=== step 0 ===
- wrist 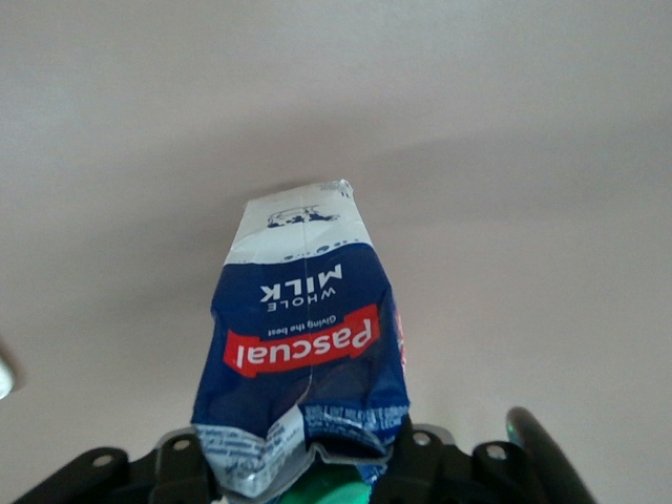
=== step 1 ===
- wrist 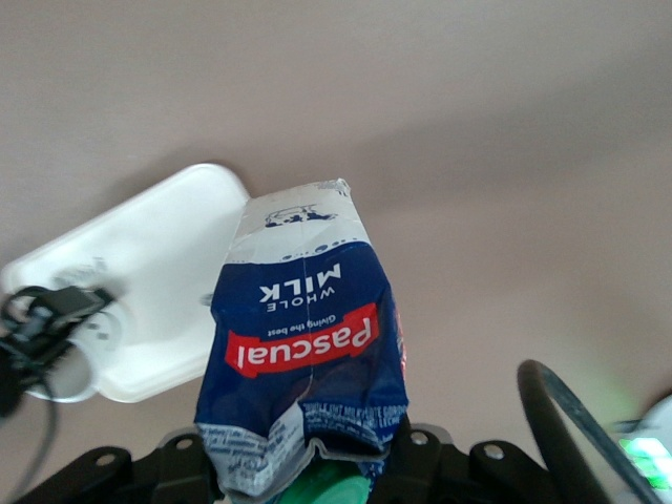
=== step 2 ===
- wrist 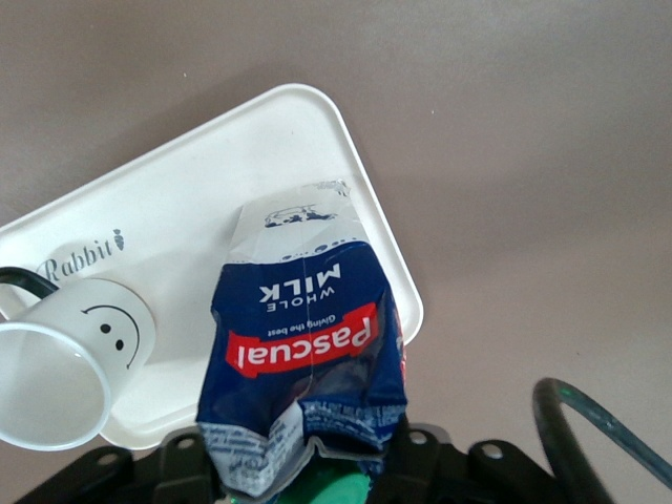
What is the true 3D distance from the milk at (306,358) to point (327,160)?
0.198 m
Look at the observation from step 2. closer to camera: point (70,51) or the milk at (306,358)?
the milk at (306,358)
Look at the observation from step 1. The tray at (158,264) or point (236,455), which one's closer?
point (236,455)
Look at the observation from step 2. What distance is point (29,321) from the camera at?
0.244 m
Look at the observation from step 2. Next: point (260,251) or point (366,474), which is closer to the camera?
point (366,474)
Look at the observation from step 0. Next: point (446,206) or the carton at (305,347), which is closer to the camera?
the carton at (305,347)
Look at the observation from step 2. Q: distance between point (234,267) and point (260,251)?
0.013 m
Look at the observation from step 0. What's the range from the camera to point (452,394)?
0.500 m
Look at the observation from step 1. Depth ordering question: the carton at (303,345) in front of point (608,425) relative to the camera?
yes
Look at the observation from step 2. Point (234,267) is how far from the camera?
0.159 m
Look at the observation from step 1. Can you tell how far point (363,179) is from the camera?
0.413 m
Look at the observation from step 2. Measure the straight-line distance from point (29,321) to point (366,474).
0.237 m
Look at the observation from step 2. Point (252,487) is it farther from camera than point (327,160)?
no
